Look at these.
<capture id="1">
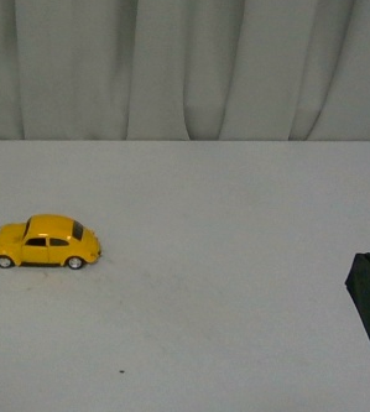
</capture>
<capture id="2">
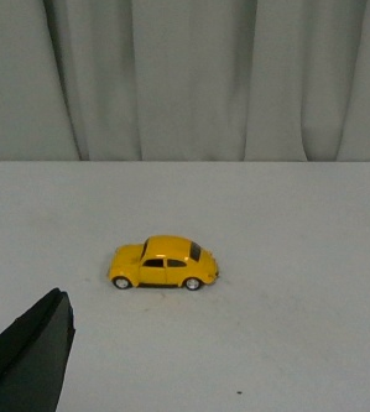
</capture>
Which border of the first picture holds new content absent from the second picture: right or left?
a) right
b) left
a) right
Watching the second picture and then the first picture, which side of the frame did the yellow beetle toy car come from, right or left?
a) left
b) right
b) right
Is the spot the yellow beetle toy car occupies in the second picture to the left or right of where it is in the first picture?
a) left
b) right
b) right
